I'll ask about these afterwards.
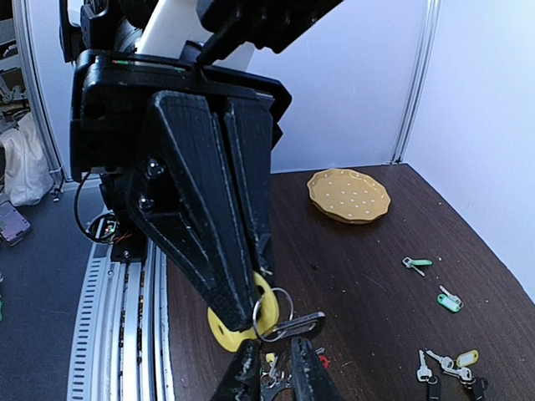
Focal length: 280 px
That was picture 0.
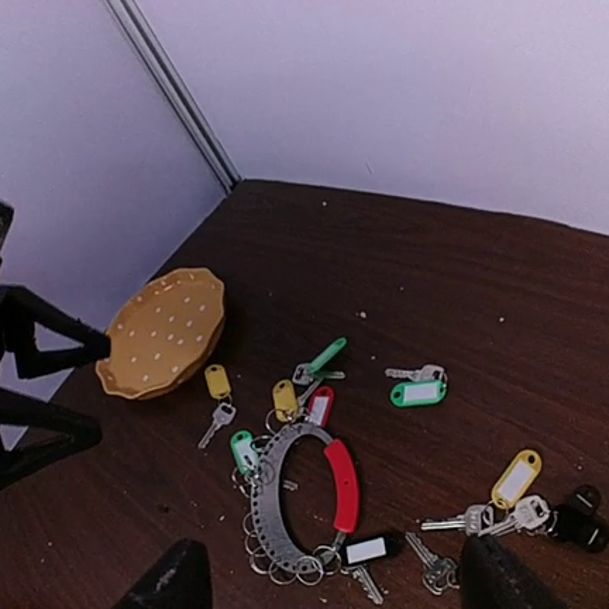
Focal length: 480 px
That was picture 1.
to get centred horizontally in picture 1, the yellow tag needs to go left.
